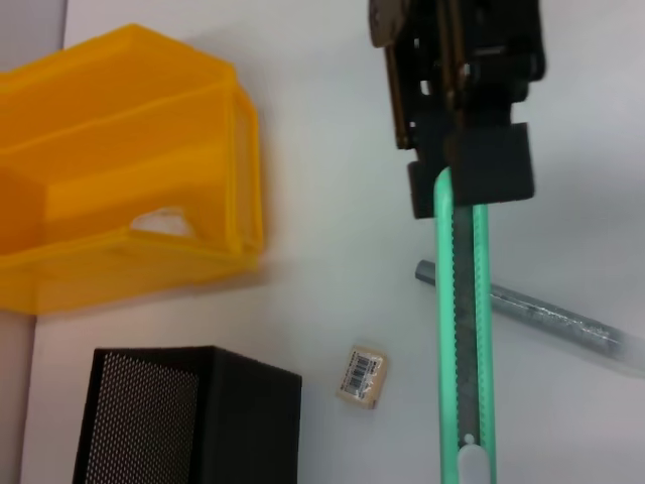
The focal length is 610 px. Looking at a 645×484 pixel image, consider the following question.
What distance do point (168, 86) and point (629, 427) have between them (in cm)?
33.5

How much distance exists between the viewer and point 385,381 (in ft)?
1.193

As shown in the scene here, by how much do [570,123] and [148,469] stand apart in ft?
1.034

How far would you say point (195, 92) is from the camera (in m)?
0.413

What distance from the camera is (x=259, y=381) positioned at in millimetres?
327

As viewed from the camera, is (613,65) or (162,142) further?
(162,142)

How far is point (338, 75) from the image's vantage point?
44.9cm

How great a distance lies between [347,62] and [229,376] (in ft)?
0.846

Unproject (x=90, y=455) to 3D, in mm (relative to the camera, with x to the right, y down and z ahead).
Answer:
(-109, 103, 302)

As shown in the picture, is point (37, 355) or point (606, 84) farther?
point (37, 355)

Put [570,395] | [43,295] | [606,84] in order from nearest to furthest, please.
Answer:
[570,395] → [606,84] → [43,295]

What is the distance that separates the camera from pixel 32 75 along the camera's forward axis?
0.392 meters

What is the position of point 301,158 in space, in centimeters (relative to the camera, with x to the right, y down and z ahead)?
(-1.0, -6.1, 43.7)

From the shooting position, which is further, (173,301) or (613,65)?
(173,301)

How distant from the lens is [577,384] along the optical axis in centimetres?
32.5

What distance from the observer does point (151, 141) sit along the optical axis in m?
0.461

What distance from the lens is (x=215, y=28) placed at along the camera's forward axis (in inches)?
20.13

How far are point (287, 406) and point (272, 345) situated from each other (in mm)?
51

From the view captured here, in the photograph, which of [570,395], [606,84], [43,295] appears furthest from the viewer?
[43,295]

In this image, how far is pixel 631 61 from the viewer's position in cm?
37.1

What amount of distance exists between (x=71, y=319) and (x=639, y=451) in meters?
0.383

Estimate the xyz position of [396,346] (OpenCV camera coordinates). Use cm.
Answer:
(4.9, 6.1, 36.8)
